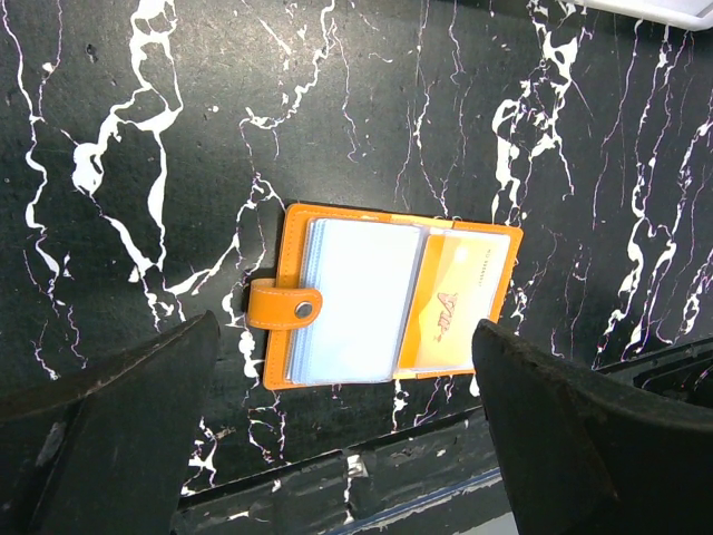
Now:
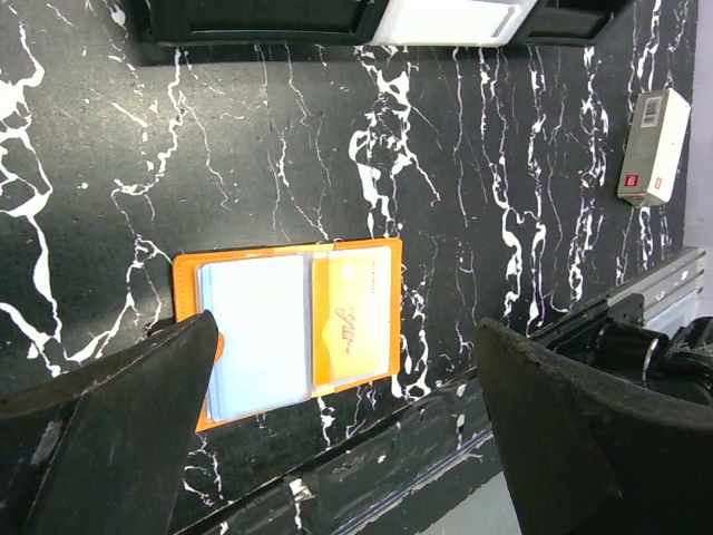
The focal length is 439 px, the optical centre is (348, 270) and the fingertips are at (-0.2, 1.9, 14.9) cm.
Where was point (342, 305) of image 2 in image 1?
[446, 290]
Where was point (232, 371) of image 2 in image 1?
[321, 336]
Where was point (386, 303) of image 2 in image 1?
[490, 296]
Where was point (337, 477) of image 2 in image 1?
[393, 461]
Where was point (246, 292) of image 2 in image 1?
[354, 256]
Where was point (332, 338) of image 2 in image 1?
[427, 323]
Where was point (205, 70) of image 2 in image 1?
out of view
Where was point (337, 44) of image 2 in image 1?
out of view
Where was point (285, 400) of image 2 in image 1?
[365, 377]
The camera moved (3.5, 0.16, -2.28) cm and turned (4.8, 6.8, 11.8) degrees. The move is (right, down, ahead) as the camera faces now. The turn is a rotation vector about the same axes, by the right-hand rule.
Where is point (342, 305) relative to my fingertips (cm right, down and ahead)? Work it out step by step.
Match in image 1: (446, 290)
Lens distortion: small
With the camera's turn undone = (446, 290) rotated by (-4.8, -6.8, -11.8) degrees = (399, 311)
Parallax in x = 399 − 342 = 57 px
Pixels from centre = 399 − 348 = 51 px
Depth = (focal length × move right − pixels from centre × move ahead) / parallax = (439 × 3.5 − 51 × (-2.28)) / 57 = (1536.5 − (-116.28)) / 57 = 1652.78 / 57 = 29.0 cm
Right of the camera = (x − centre x) × depth / focal length = (342 − 348) × 29.0 / 439 = -0.4 cm
Down from the camera = (y − centre y) × depth / focal length = (305 − 270) × 29.0 / 439 = 2.3 cm
From the fingertips = (right, down, depth) − fingertips = (-0.4, 2.3, 29.0) − (-0.2, 1.9, 14.9) = (-0.2, 0.4, 14.1) cm
If I closed now, would that point be between the fingertips? no
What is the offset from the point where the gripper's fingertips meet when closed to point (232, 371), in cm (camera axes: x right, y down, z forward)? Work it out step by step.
Match in image 1: (321, 336)
Lens distortion: small
With the camera's turn undone = (321, 336) rotated by (-4.8, -6.8, -11.8) degrees = (286, 385)
Parallax in x = 286 − 232 = 54 px
Pixels from centre = 286 − 348 = -62 px
Depth = (focal length × move right − pixels from centre × move ahead) / parallax = (439 × 3.5 − (-62) × (-2.28)) / 54 = (1536.5 − 141.36) / 54 = 1395.14 / 54 = 25.8 cm
Right of the camera = (x − centre x) × depth / focal length = (232 − 348) × 25.8 / 439 = -6.8 cm
Down from the camera = (y − centre y) × depth / focal length = (371 − 270) × 25.8 / 439 = 5.9 cm
From the fingertips = (right, down, depth) − fingertips = (-6.8, 5.9, 25.8) − (-0.2, 1.9, 14.9) = (-6.6, 4.0, 10.9) cm
If I closed now, would that point be between the fingertips? no
